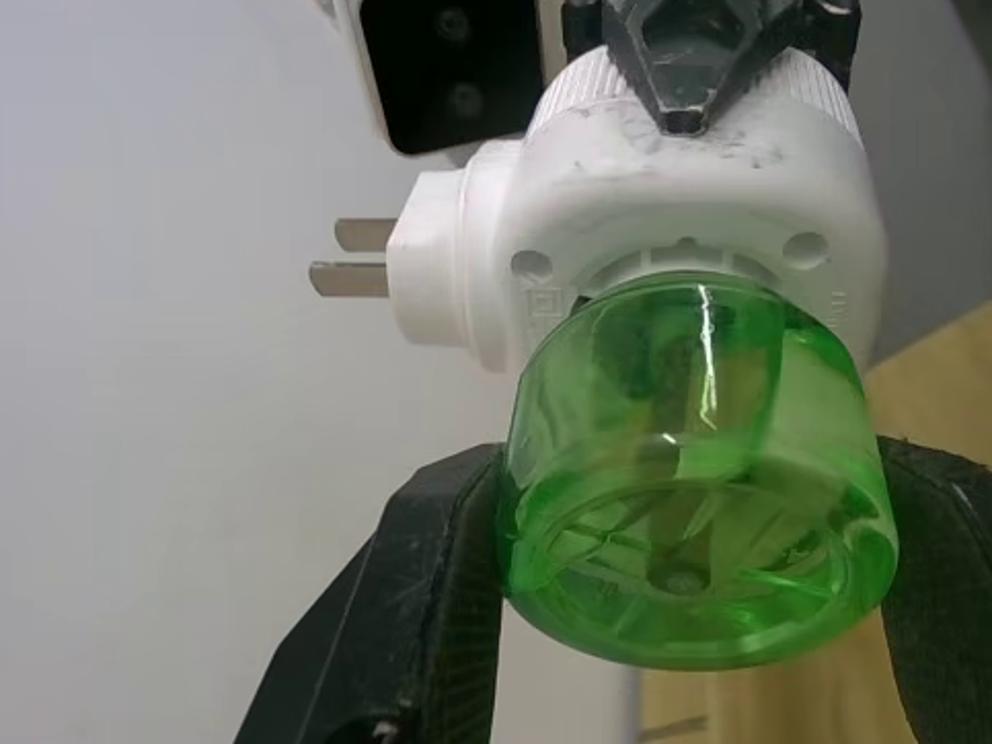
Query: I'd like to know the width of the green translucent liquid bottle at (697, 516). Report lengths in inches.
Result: 1.5
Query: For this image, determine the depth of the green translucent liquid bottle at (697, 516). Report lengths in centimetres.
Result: 8.1
